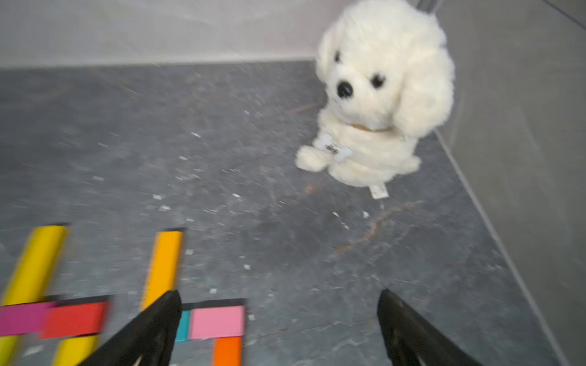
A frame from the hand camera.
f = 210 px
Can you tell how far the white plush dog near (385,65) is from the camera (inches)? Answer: ~8.3in.
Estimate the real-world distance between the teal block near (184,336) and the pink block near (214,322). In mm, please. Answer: ~36mm.
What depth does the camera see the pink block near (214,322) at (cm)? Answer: ~24.5cm.
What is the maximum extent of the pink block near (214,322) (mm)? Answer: ~63mm.
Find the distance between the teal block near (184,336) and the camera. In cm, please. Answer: ~23.9cm.
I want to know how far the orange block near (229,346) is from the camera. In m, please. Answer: ~0.238m.
